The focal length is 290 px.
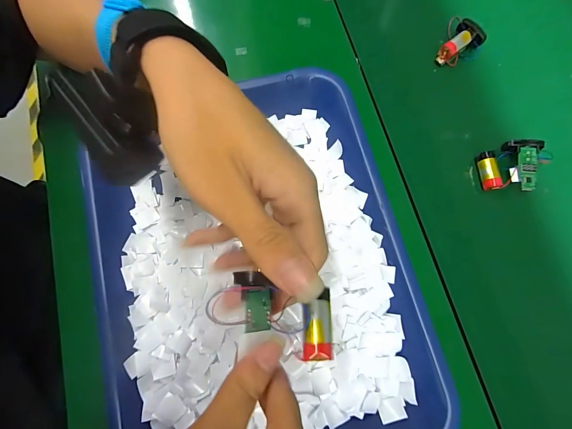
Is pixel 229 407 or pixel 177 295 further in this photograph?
pixel 177 295

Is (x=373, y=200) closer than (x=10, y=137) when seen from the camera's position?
Yes

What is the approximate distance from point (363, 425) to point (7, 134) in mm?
533

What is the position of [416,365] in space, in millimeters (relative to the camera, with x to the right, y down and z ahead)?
(106, 123, 237)

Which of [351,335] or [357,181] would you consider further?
[357,181]

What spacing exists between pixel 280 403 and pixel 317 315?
44 millimetres

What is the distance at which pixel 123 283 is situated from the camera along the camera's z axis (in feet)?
0.791

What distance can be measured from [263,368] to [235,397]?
16 mm

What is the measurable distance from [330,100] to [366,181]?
0.096 m

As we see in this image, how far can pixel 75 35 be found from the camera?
0.212m

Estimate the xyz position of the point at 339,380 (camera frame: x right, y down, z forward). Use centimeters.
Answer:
(4.3, 13.4, 23.5)

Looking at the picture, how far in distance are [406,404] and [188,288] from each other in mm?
201

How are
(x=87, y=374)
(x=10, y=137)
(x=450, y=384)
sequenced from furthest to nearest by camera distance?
(x=10, y=137)
(x=87, y=374)
(x=450, y=384)

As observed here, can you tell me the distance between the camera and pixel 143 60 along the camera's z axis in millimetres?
142

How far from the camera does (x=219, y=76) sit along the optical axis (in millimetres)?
146

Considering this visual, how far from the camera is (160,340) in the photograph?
0.231 metres

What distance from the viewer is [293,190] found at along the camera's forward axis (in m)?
0.135

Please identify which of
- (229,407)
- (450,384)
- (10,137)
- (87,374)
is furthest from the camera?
(10,137)

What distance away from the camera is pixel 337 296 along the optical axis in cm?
23.7

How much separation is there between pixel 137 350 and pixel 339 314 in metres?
0.163

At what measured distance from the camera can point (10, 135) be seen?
38.9 centimetres

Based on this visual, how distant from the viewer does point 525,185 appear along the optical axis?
27.7 cm

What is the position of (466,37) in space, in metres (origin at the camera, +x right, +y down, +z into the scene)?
(0.193, -0.189, 0.310)
